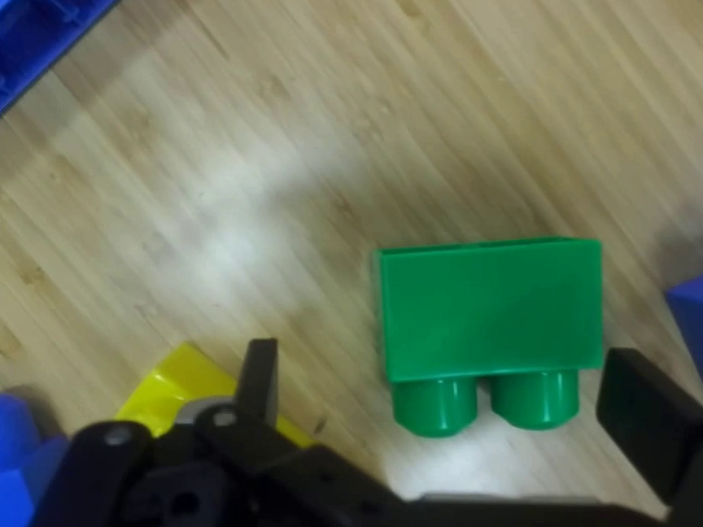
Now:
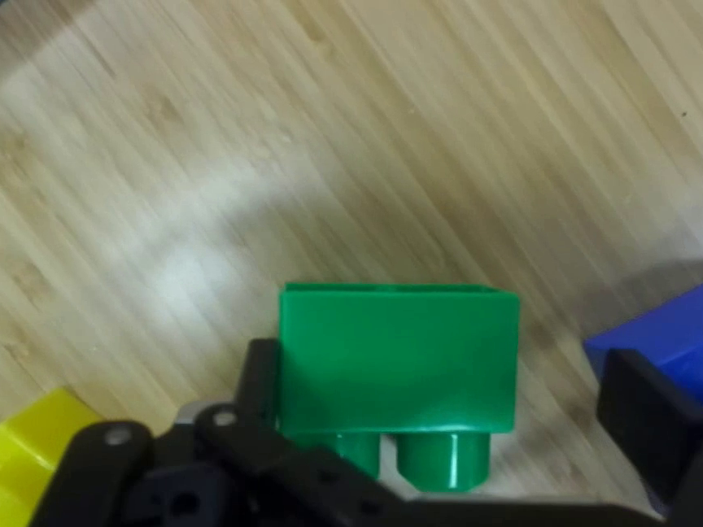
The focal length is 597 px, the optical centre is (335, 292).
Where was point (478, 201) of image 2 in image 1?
[565, 162]
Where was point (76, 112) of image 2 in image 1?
[194, 92]
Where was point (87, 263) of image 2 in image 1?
[206, 230]
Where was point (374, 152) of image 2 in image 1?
[467, 119]
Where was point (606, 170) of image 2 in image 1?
[687, 129]
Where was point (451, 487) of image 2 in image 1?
[545, 421]
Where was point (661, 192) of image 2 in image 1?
out of view
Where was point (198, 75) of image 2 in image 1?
[304, 53]
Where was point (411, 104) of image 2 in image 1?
[501, 73]
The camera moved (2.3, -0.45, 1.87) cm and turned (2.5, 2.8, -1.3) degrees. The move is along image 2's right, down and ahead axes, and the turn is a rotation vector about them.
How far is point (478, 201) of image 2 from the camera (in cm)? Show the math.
Same point in image 1: (565, 162)
Lens distortion: small
Without the rotation = (565, 162) rotated by (-2.5, -2.8, 1.3) degrees = (533, 196)
Disparity in x = 533 - 478 = 55 px
Pixels from centre = 533 - 335 = 198 px
Depth = (focal length * move right - pixels from centre * move ahead) / disparity = (597 * 2.3 - 198 * 1.87) / 55 = (1373.1 - 370.26) / 55 = 1002.84 / 55 = 18.2 cm
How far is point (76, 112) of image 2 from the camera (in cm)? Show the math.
Same point in image 1: (194, 92)
Lens distortion: small
Without the rotation = (194, 92) rotated by (-2.5, -2.8, 1.3) degrees = (169, 115)
Disparity in x = 169 - 76 = 93 px
Pixels from centre = 169 - 335 = -166 px
Depth = (focal length * move right - pixels from centre * move ahead) / disparity = (597 * 2.3 - (-166) * 1.87) / 93 = (1373.1 - (-310.42)) / 93 = 1683.52 / 93 = 18.1 cm
